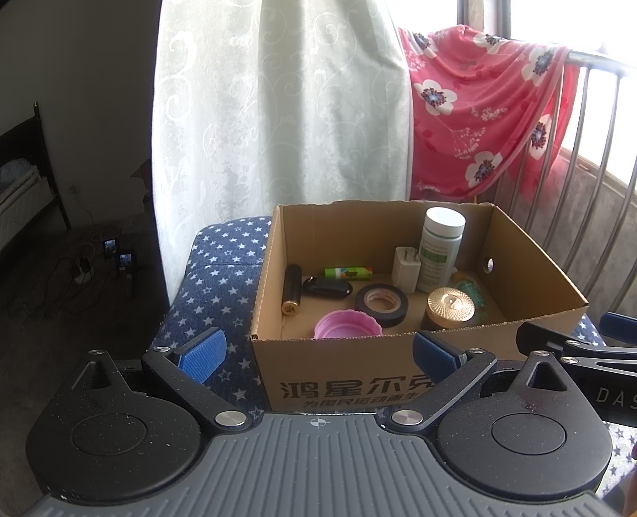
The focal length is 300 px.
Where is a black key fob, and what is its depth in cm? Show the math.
Position in the image: (327, 286)
Edges: (302, 284), (352, 292)
Apparent size = √((352 - 302)² + (292 - 284)²) = 51 px
True size ≈ 6.3 cm
Distance = focal length × true size / apparent size = 300 × 6.3 / 51 = 37.1 cm
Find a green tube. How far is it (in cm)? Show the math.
Position in the image: (348, 273)
Edges: (323, 273), (372, 273)
Apparent size = 372 - 323 = 49 px
True size ≈ 6.4 cm
Distance = focal length × true size / apparent size = 300 × 6.4 / 49 = 39.2 cm
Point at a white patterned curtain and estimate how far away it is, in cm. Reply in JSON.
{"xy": [279, 119], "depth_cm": 78.1}
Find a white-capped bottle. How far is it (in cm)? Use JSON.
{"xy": [440, 249], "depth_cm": 33.1}
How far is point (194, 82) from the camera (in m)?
0.352
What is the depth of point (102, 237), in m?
1.441
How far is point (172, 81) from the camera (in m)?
0.293
